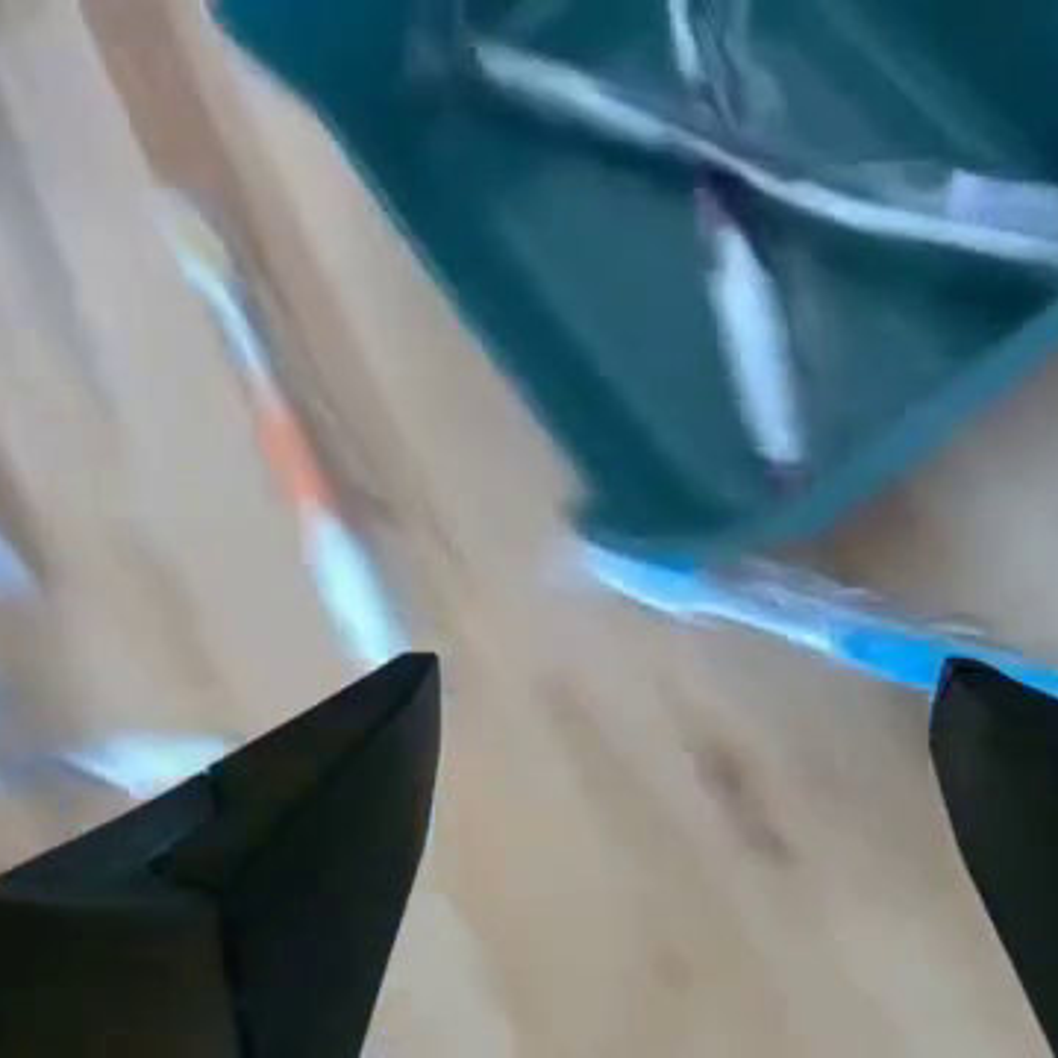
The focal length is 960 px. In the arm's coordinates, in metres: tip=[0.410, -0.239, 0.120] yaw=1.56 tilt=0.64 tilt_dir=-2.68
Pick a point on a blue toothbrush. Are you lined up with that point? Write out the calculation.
Blue toothbrush: pixel (894, 648)
Going straight down, the gripper lands at: (812, 714)
Error right in the picture ≈ 0.020 m
Error up in the picture ≈ 0.015 m
Picture right, in the arm's axes = (cos(yaw), sin(yaw)) = (cos(1.56), sin(1.56)) = (0.011, 1.000)
Picture up, in the arm's axes = (-sin(yaw), cos(yaw)) = (-1.000, 0.011)
Move = error right × picture right + error up × picture up = 0.020 × (0.011, 1.000) + 0.015 × (-1.000, 0.011) = (-0.015, 0.020) m
New position = tip + move = (0.410, -0.239) + (-0.015, 0.020) = (0.395, -0.219) m
Length of the move = √((-0.015)² + 0.020²) = 0.025 m
Lined up (within 0.02 m)? 0.025 ≥ 0.02, so no
